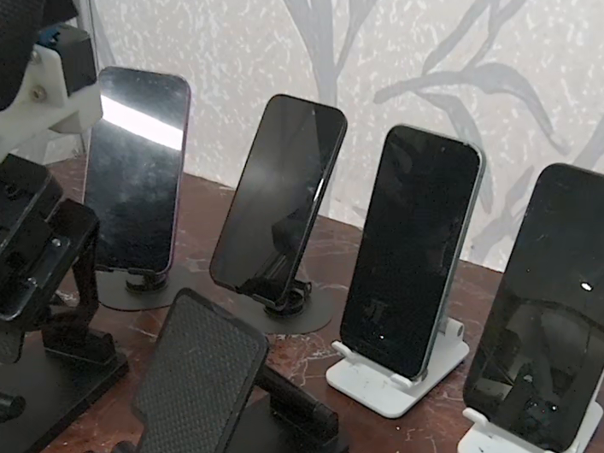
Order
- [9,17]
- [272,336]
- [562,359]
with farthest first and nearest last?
1. [272,336]
2. [562,359]
3. [9,17]

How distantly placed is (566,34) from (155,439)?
1.571ft

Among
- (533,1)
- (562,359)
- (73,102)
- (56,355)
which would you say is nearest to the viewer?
(562,359)

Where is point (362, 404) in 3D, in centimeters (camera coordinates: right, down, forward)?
(4.3, 11.6, 38.6)

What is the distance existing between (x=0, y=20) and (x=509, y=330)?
10.71 inches

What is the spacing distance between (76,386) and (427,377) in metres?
0.238

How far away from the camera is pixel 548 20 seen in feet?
1.766

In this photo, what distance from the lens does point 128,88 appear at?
1.623 feet

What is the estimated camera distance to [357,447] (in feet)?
1.146

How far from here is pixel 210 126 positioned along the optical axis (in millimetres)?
818

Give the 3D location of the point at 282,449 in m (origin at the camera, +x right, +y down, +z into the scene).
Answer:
(-0.011, 0.127, 0.339)

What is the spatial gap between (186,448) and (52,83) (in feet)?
0.629

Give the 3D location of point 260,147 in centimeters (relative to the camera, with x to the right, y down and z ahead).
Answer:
(-2.9, -5.4, 47.9)

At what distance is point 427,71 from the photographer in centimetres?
62.1

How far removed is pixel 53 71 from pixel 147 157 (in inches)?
5.98

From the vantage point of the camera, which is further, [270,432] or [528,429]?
[270,432]

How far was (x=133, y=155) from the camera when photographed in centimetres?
48.7

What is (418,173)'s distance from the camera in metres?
0.372

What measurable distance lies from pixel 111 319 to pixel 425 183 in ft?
0.895

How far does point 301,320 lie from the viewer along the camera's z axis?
1.592 feet

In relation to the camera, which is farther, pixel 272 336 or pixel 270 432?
pixel 272 336

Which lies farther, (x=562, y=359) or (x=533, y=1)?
(x=533, y=1)

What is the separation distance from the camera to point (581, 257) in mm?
307
